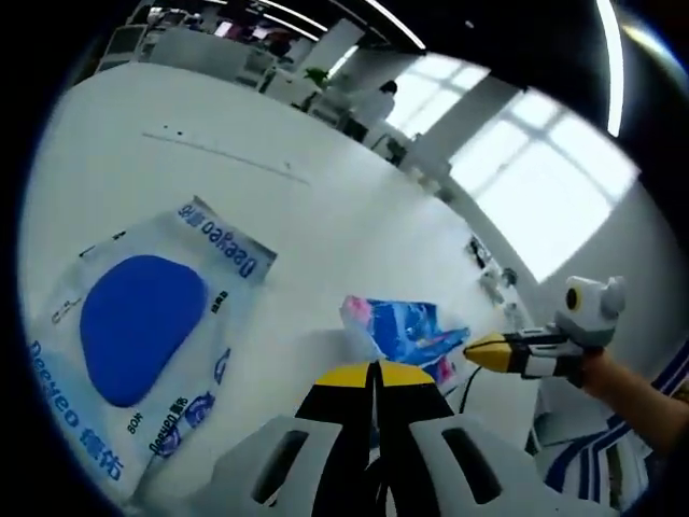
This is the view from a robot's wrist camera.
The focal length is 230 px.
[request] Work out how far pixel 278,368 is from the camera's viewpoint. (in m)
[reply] 0.139 m
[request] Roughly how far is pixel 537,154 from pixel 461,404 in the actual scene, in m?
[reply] 2.560 m
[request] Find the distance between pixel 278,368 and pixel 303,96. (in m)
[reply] 3.266 m
